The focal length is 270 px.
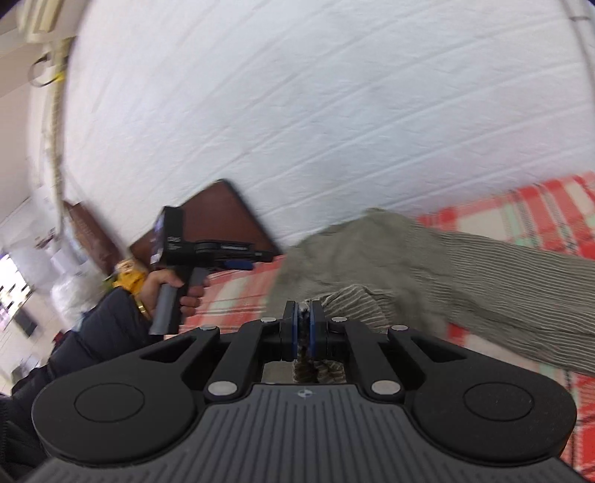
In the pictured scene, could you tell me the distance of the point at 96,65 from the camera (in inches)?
21.27

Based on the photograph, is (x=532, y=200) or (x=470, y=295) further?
(x=532, y=200)

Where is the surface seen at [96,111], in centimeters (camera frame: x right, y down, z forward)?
(-69.4, -43.6, 66.2)

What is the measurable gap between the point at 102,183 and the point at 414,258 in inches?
44.16

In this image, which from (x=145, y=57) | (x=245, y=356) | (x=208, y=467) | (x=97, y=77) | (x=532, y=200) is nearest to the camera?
(x=208, y=467)

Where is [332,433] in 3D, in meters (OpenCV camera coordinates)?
(0.005, 0.036, 0.044)

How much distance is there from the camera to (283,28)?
14.96 inches

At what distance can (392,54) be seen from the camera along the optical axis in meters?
0.35

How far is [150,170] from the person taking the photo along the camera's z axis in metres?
0.73

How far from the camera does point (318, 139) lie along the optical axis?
1.644 ft

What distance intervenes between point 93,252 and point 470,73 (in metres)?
1.52

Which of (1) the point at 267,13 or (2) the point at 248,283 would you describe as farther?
(2) the point at 248,283

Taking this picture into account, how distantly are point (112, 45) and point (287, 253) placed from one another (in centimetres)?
75.9

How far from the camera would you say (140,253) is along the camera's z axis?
3.560 feet

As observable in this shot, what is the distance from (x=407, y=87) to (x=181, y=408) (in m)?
0.48

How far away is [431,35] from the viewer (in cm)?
30.9

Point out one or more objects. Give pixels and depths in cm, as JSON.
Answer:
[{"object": "dark sleeve", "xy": [93, 331], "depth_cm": 32.2}, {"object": "plaid bed cover", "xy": [539, 208], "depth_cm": 28.9}]

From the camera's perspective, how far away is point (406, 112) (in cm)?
41.0
